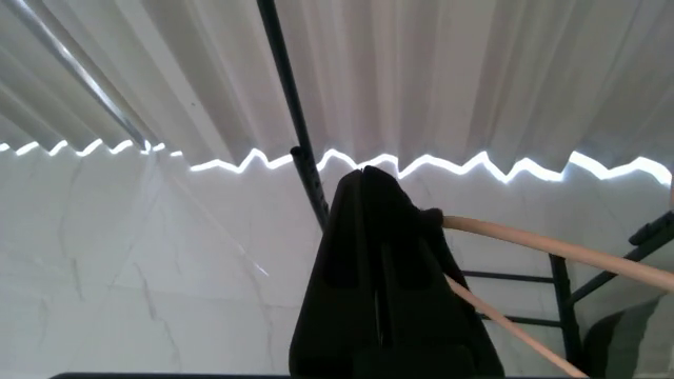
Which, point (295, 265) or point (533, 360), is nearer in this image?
point (533, 360)

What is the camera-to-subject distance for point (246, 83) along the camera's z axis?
1.261 m

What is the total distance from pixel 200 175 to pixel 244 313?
672mm

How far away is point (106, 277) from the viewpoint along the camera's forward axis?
4.438 ft

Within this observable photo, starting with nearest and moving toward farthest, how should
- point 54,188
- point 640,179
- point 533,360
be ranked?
1. point 533,360
2. point 640,179
3. point 54,188

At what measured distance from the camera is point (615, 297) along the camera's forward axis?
43.08 inches

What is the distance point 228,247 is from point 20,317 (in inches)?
31.55

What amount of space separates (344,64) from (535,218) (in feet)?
2.936

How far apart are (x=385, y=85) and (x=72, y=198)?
1491 millimetres

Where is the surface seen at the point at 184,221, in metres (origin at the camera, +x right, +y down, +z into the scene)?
(-0.627, 0.135, 1.446)

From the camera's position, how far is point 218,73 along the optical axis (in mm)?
1250

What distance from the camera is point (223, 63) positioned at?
1.204 meters

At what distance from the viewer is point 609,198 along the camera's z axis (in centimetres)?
126.4

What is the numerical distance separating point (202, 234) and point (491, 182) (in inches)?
46.79

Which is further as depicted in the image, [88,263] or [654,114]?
[88,263]

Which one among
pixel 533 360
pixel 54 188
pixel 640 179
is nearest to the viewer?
pixel 533 360

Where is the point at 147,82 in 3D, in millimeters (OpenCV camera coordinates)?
(-710, -411, 1308)

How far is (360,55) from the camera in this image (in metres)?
1.098

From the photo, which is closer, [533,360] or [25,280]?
[533,360]

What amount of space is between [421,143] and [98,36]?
1238mm

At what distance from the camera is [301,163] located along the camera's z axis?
0.647 metres

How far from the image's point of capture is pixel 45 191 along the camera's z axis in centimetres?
160.5

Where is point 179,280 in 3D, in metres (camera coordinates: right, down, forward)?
(-0.593, 0.351, 1.317)
